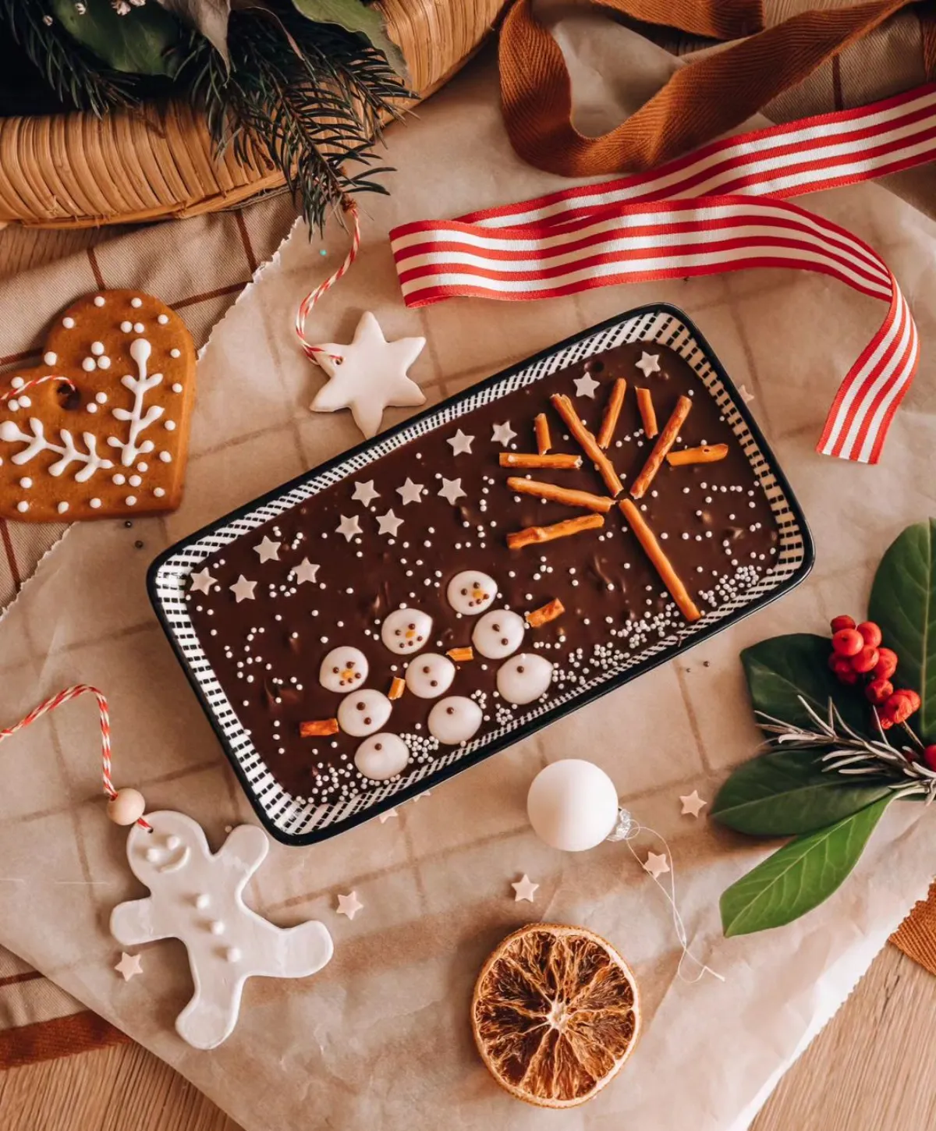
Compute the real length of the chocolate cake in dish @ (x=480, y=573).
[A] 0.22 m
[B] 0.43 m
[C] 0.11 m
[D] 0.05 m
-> A
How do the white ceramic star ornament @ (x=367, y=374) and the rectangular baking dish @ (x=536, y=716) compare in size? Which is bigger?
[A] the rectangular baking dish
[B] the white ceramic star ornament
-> A
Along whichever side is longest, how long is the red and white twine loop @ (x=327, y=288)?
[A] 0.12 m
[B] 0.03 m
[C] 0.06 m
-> C
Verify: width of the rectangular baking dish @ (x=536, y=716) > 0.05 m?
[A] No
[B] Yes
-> B
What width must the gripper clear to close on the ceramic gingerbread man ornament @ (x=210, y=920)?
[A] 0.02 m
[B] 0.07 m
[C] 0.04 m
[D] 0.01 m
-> B
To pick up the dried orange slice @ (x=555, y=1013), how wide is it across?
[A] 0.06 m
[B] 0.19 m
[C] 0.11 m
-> A
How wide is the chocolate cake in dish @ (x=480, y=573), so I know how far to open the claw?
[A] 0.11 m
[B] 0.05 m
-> A
